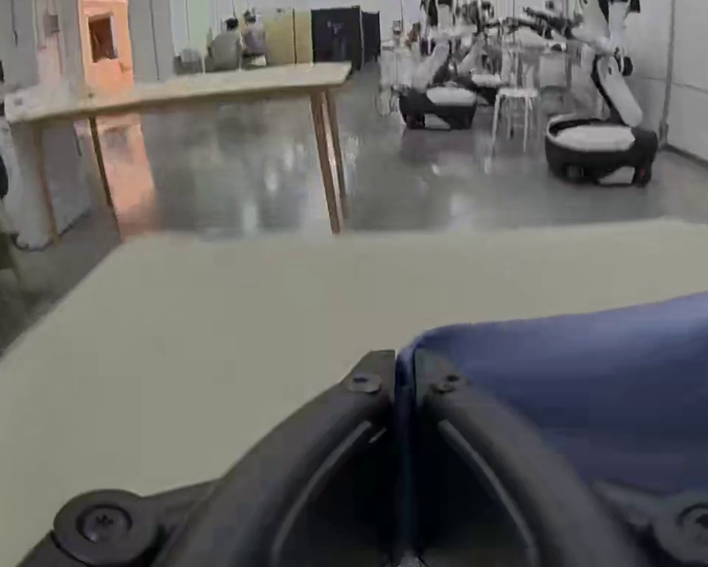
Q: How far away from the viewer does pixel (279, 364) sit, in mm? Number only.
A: 673
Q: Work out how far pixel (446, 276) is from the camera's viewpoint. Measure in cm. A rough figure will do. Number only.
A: 84
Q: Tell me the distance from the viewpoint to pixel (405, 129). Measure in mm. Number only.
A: 3731
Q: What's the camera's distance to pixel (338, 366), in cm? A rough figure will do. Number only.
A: 66
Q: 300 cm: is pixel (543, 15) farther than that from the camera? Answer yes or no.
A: no
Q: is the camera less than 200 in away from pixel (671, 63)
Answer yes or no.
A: yes
